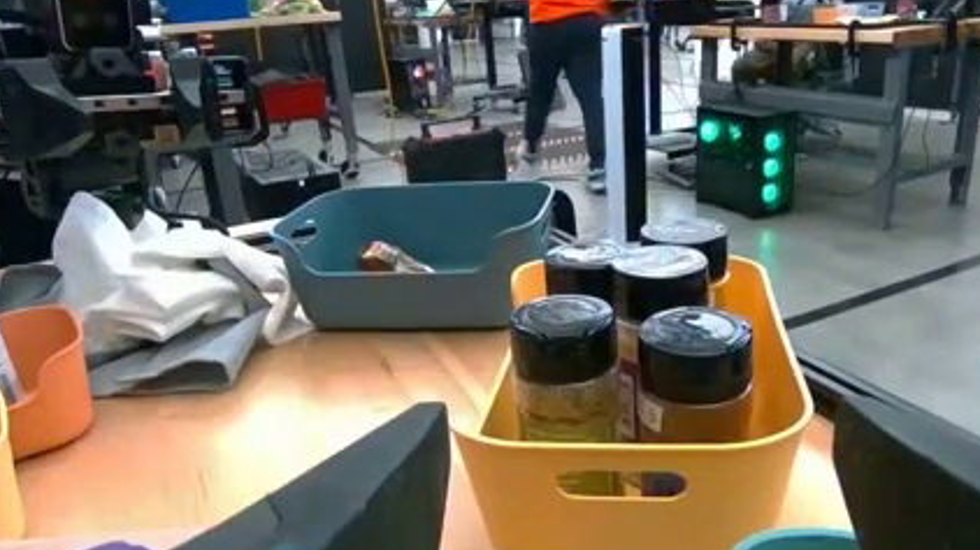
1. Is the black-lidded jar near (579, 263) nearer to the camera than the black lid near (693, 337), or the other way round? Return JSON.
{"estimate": "black lid"}
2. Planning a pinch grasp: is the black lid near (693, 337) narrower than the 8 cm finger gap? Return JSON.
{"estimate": true}
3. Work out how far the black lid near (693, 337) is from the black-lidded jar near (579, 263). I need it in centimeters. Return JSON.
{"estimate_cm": 8.6}
